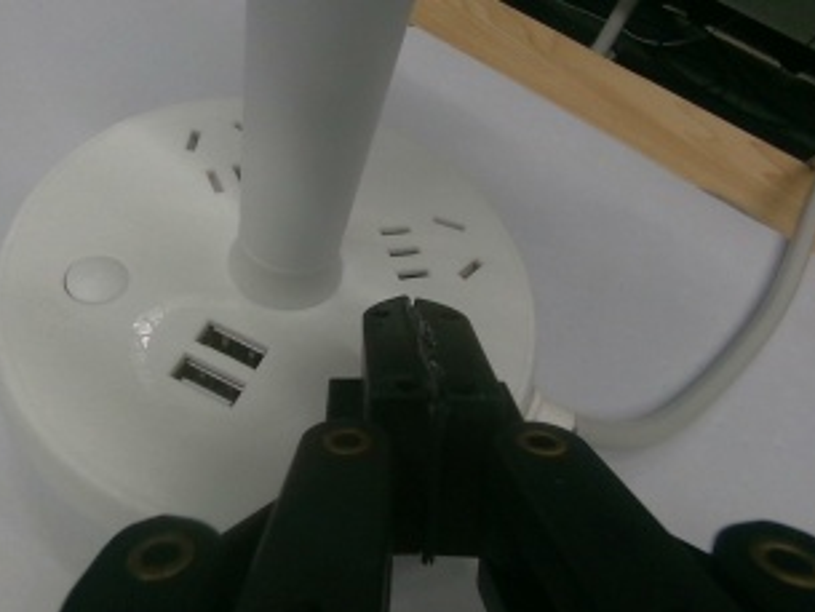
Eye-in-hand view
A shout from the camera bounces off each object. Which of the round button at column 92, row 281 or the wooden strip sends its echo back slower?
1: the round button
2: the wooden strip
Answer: 2
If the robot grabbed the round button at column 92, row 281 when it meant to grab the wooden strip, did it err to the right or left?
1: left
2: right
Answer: 1
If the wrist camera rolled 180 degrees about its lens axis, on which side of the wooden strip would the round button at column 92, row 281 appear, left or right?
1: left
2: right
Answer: 2
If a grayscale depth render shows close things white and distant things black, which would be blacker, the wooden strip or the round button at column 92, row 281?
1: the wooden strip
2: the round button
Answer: 1
